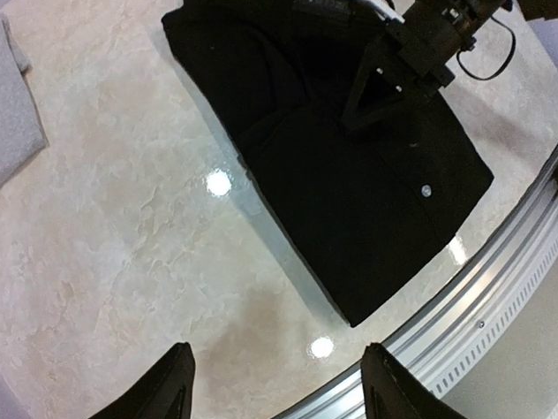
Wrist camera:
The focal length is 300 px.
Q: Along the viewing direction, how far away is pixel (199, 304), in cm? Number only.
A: 27.6
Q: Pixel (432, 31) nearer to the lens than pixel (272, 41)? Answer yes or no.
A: Yes
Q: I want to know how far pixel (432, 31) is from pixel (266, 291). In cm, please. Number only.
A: 27.7
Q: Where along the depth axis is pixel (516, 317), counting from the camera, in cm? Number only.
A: 33.2
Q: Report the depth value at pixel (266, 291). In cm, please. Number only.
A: 28.7
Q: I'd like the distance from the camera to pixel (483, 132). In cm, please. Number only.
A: 34.7
